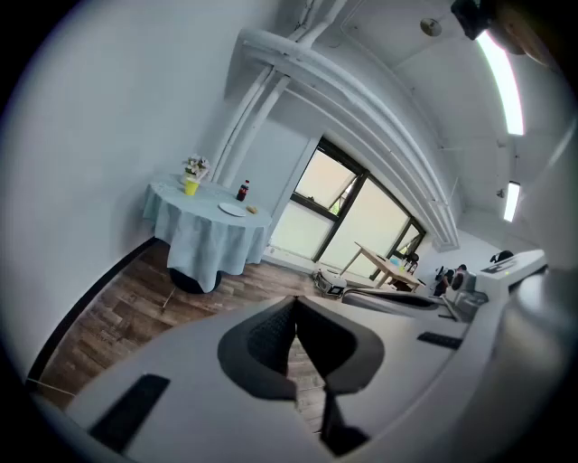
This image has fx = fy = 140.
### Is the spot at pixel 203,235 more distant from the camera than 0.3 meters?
yes

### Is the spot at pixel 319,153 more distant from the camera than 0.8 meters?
yes

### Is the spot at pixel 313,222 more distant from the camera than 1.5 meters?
yes

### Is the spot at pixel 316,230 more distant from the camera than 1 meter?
yes

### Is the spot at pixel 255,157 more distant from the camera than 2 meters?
no

